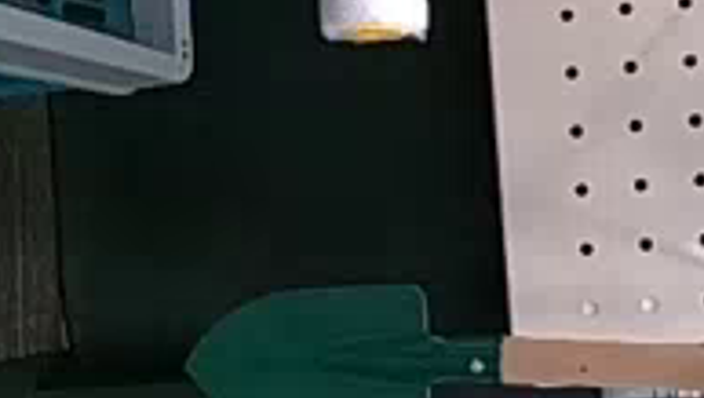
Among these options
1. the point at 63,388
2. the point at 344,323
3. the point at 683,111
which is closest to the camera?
the point at 344,323

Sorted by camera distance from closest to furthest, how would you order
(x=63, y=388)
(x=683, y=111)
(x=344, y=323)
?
1. (x=344, y=323)
2. (x=683, y=111)
3. (x=63, y=388)

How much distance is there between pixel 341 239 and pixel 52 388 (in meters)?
0.175

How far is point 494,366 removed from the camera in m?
0.300

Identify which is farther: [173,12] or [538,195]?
[538,195]

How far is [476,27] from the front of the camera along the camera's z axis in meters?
0.413

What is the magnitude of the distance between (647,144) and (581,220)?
49 mm

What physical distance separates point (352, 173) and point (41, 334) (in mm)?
193

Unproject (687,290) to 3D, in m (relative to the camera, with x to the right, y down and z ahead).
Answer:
(0.160, 0.044, 0.357)

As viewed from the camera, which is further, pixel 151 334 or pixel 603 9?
pixel 151 334

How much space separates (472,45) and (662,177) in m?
0.123

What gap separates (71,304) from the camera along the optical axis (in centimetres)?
48.7

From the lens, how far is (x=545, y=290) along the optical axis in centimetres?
37.9

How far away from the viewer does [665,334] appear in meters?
0.360

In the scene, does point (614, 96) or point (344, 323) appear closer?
point (344, 323)

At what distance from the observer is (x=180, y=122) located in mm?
466

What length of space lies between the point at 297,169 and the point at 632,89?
0.607 ft

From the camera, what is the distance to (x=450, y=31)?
41.8cm

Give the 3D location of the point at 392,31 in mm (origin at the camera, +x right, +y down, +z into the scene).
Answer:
(17, -67, 315)

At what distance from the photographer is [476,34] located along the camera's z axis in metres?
0.413

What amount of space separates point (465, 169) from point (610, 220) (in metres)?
0.084

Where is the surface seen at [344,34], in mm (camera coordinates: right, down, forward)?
(-2, -66, 323)

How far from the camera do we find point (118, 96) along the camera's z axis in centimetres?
47.9
